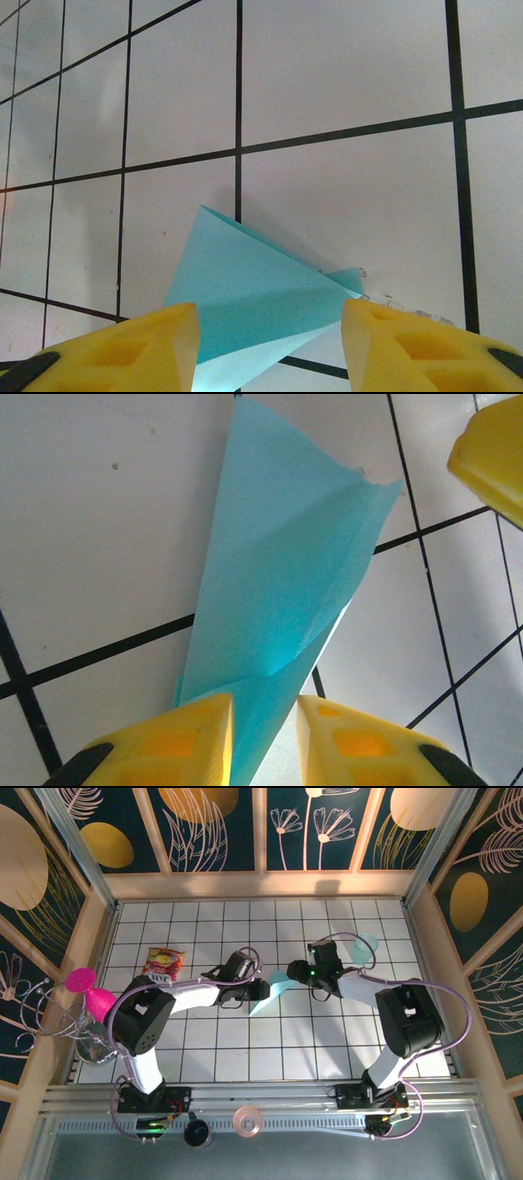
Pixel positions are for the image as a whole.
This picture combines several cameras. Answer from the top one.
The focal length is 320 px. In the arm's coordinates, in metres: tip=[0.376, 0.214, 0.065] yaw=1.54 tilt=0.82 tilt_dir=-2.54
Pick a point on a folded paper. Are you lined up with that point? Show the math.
Folded paper: pixel (253, 302)
Going straight down, the gripper lands at: (331, 298)
Error right in the image ≈ -0.038 m
Error up in the image ≈ -0.003 m
Image right, in the arm's axes = (cos(yaw), sin(yaw)) = (cos(1.54), sin(1.54)) = (0.031, 1.000)
Image up, in the arm's axes = (-sin(yaw), cos(yaw)) = (-1.000, 0.031)
Move = error right · image right + error up · image up = -0.038 · (0.031, 1.000) + (-0.003) · (-1.000, 0.031) = (0.002, -0.038) m
New position = tip + move = (0.376, 0.214) + (0.002, -0.038) = (0.378, 0.176) m
Distance to move = √(0.002² + (-0.038)²) = 0.038 m
Lined up (within 0.02 m)? 0.038 ≥ 0.02, so no
